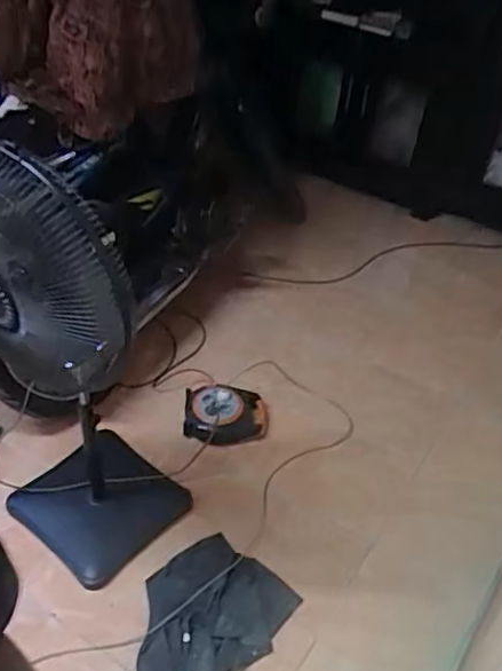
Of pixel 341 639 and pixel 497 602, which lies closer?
pixel 497 602

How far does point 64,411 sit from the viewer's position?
1.783 meters

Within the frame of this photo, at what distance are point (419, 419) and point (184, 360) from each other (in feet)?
2.439

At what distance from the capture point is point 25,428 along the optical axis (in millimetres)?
1763

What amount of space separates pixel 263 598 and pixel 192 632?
0.628 feet

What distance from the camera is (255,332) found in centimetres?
225.4

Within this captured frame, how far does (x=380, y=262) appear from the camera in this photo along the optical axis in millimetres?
2488

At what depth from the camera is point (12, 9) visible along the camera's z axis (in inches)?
56.58

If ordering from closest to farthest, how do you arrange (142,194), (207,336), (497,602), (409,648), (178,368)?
(497,602) < (409,648) < (142,194) < (178,368) < (207,336)

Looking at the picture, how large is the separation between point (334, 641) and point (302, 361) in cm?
91.0

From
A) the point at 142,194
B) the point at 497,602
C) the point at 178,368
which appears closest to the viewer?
the point at 497,602

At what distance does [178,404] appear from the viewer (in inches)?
76.20

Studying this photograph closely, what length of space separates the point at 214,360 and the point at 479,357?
89.5 cm

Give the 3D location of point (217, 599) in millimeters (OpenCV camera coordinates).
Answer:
(-77, 618, 1533)

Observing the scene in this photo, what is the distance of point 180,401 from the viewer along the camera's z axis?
1.935 m

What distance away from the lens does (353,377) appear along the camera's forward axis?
2.204 metres

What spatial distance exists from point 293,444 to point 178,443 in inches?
12.63

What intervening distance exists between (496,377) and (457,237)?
2.255 ft

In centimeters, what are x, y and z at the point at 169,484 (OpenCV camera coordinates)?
(-21.2, 39.1, 174.0)

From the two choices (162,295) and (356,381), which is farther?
(356,381)

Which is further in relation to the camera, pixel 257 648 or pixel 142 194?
pixel 142 194

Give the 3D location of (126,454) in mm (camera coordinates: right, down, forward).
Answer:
(-336, 320, 1800)

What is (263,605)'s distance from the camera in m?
1.548
